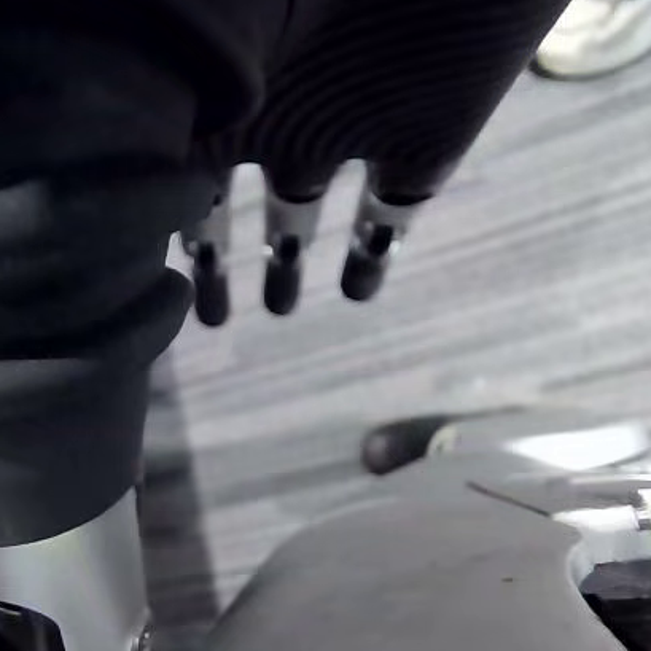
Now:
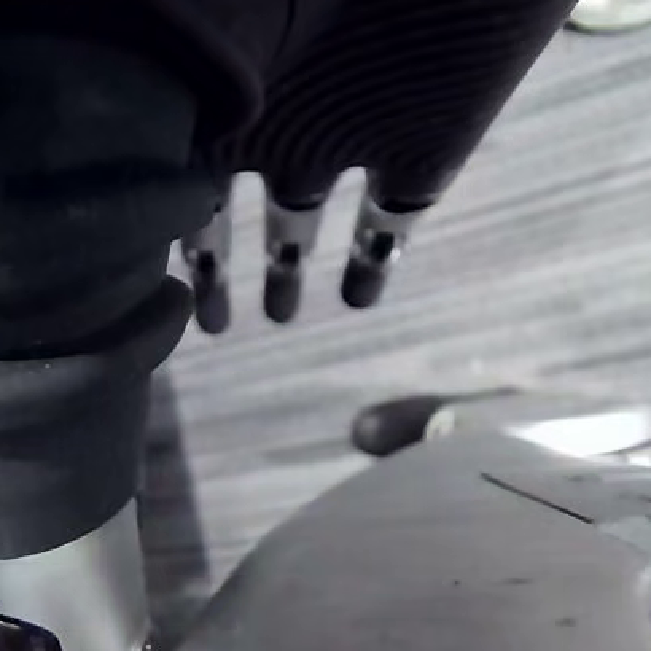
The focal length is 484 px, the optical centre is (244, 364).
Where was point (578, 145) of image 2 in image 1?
[561, 177]
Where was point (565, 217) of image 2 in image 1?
[555, 241]
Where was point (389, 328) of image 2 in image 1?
[392, 351]
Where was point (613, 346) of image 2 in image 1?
[612, 360]
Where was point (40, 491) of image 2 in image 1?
on the gripper
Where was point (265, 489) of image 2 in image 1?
[275, 514]
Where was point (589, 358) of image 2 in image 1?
[590, 373]
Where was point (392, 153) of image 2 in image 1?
on the gripper
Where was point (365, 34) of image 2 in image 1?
on the gripper
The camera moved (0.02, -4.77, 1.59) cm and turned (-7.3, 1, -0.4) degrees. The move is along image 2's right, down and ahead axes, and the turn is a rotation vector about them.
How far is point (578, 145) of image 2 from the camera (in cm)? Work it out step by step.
Same point in image 1: (561, 177)
Lens distortion: small
With the camera's turn undone = (561, 177) rotated by (7.3, -1, 0.4) degrees = (569, 107)
Parallax in y = 107 − 145 = -38 px
Pixels from centre = 107 − 364 = -257 px
Depth = (focal length × move down − pixels from centre × move ahead) / parallax = (484 × (-4.77) − (-257) × 1.59) / (-38) = (-2308.68 − (-408.63)) / (-38) = -1900.05 / (-38) = 50.0 cm
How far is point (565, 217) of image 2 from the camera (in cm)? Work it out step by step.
Same point in image 1: (555, 241)
Lens distortion: small
With the camera's turn undone = (555, 241) rotated by (7.3, -1, 0.4) degrees = (557, 177)
Parallax in y = 177 − 217 = -40 px
Pixels from centre = 177 − 364 = -187 px
Depth = (focal length × move down − pixels from centre × move ahead) / parallax = (484 × (-4.77) − (-187) × 1.59) / (-40) = (-2308.68 − (-297.33)) / (-40) = -2011.35 / (-40) = 50.3 cm
